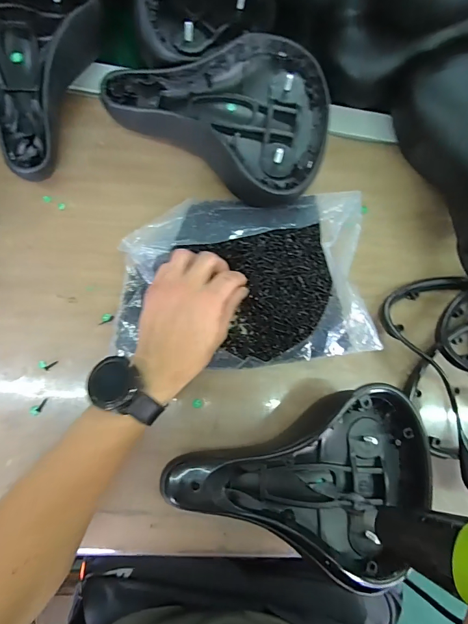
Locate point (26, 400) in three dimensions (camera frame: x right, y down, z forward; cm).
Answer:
(-21.4, 9.1, 37.0)

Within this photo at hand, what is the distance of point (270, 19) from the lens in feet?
1.495

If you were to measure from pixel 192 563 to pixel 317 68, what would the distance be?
24.29 inches

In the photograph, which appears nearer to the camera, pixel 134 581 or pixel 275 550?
pixel 275 550

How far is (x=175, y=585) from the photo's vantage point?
17.28 inches

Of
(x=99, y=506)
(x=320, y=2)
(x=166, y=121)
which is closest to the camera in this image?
(x=99, y=506)

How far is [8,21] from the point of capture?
39.8cm

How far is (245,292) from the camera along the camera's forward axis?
0.376 meters

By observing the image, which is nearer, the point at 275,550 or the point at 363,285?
the point at 275,550

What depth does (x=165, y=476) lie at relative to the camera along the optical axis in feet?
1.090

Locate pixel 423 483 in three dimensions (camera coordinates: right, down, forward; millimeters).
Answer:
(179, 162, 338)

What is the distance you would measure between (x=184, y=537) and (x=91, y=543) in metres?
0.091

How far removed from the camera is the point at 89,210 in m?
0.431

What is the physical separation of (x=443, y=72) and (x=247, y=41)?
0.735 ft

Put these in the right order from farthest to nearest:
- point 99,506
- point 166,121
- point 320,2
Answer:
1. point 320,2
2. point 166,121
3. point 99,506

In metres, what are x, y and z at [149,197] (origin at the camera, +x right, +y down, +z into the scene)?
(-0.103, -0.138, 0.451)

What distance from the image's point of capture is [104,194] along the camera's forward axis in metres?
0.439

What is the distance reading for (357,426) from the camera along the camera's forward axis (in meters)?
0.365

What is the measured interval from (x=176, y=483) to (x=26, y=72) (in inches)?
17.82

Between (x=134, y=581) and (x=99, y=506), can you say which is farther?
(x=134, y=581)

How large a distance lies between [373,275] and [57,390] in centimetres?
39.2

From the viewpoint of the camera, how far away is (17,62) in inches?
15.49

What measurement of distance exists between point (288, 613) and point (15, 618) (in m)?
0.323
